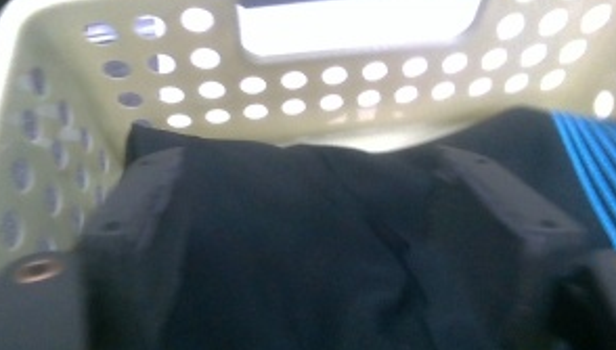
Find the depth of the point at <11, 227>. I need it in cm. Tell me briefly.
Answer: 10.2 cm or so.
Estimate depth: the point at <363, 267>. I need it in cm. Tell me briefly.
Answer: Somewhere near 14.3 cm.
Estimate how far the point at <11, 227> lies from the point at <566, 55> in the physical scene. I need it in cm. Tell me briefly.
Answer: Somewhere around 19.1 cm.
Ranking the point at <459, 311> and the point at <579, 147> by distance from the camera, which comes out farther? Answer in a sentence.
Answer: It's the point at <579, 147>.
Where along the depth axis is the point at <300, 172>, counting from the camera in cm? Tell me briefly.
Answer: Roughly 16.0 cm from the viewpoint.
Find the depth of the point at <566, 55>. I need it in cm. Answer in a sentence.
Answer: It's 17.6 cm away.
